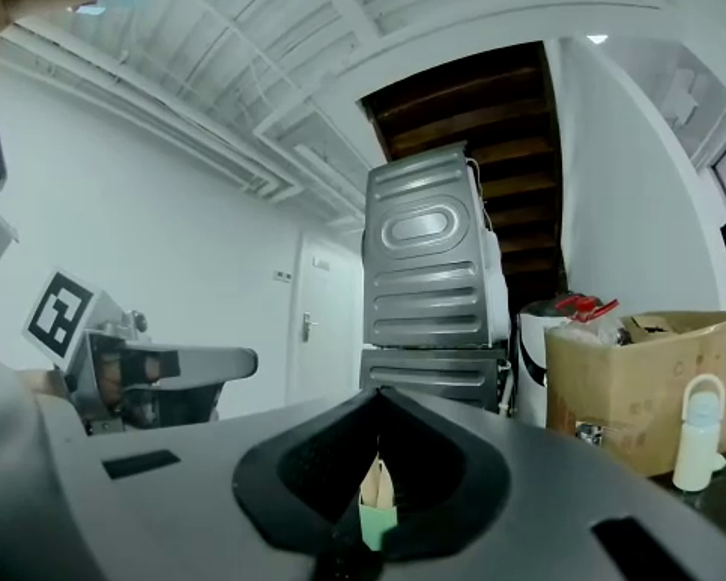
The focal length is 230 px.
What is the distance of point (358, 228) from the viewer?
3.01 metres

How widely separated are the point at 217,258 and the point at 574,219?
3.05 meters

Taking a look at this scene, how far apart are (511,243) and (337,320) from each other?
223.8 centimetres

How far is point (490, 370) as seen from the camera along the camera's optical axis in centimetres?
62.6

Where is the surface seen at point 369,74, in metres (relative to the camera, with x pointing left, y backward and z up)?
(-0.009, -1.004, 1.268)

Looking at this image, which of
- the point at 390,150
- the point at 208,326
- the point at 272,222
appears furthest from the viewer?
the point at 272,222

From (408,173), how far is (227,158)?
5.369 feet

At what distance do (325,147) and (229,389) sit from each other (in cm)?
232.8

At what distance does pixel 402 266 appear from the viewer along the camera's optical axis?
2.786ft

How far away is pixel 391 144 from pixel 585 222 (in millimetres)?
1615

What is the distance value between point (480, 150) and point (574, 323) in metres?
1.43

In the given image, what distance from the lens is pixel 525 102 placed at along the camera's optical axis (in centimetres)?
99.4

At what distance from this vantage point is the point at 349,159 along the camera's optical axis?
1958 mm

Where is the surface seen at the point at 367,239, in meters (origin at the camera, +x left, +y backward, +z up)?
(-0.018, -0.955, 0.219)

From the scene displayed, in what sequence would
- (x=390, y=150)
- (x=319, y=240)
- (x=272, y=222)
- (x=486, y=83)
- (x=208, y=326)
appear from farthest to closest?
1. (x=319, y=240)
2. (x=272, y=222)
3. (x=208, y=326)
4. (x=390, y=150)
5. (x=486, y=83)

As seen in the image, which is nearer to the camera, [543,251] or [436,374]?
[436,374]

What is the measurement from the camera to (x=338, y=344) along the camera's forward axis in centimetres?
300.9

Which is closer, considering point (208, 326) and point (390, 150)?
point (390, 150)

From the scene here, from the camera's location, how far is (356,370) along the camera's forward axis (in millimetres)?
3304

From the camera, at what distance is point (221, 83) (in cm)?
115.4

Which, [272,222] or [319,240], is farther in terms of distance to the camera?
[319,240]

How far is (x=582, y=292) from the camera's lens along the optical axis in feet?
4.75

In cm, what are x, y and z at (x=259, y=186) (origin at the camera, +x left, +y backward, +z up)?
(100.3, -195.0, 96.8)
